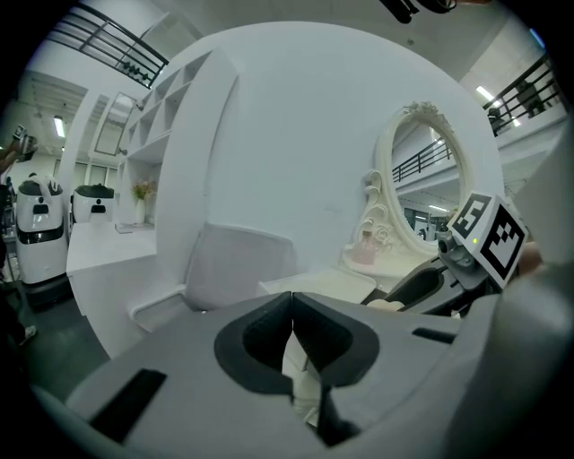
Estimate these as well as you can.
The spot at pixel (279, 223) appears at a camera distance of 551 mm.
Taking depth into account, the spot at pixel (386, 283) and the spot at pixel (204, 201) are 831 mm apart.
The spot at pixel (334, 141) sits 485 mm from the camera.
Between the spot at pixel (204, 201) and the spot at pixel (386, 283), the one that lies farther from the camera is the spot at pixel (204, 201).
The camera sees the spot at pixel (237, 300) at a depth of 493 mm.
Checking the spot at pixel (236, 281) against the spot at pixel (378, 203), the one with less depth is the spot at pixel (378, 203).
The 3D distance between the spot at pixel (279, 223) and the spot at pixel (334, 141) comes to 415 mm.
